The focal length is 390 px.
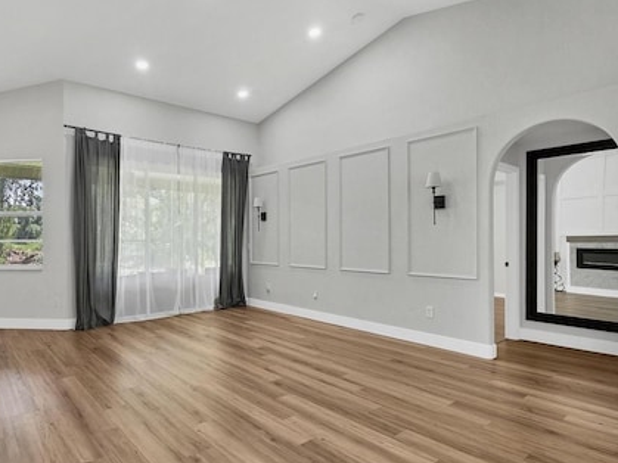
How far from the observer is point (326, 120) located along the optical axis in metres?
5.86

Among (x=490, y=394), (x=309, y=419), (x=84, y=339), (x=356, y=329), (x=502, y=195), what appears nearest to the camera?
(x=309, y=419)

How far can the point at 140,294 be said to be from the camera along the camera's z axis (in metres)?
5.55

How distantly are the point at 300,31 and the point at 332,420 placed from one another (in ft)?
14.0

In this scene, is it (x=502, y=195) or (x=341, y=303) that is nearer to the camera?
(x=341, y=303)

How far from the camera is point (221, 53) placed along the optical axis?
4.90 meters

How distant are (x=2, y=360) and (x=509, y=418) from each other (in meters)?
4.48

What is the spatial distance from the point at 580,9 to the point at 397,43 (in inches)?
71.0

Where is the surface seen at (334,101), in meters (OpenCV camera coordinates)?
(0.32, -1.87, 5.75)

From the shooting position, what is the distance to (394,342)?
184 inches

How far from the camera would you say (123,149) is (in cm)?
535

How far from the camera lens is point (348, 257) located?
5.43 meters

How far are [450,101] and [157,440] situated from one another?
171 inches

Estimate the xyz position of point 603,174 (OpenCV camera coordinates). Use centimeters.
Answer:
(301, -58, 448)

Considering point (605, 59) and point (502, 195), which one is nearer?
point (605, 59)

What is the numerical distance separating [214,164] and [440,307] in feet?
13.4

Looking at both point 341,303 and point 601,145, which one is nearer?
point 601,145

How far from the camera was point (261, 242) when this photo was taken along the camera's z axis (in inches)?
266

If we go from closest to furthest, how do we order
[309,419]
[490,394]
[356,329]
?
[309,419]
[490,394]
[356,329]

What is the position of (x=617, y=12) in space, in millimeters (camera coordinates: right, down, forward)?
(2572, -1852, 3705)

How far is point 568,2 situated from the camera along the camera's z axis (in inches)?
154

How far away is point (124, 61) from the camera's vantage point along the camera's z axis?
465 centimetres

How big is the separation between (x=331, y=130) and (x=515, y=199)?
8.28 feet
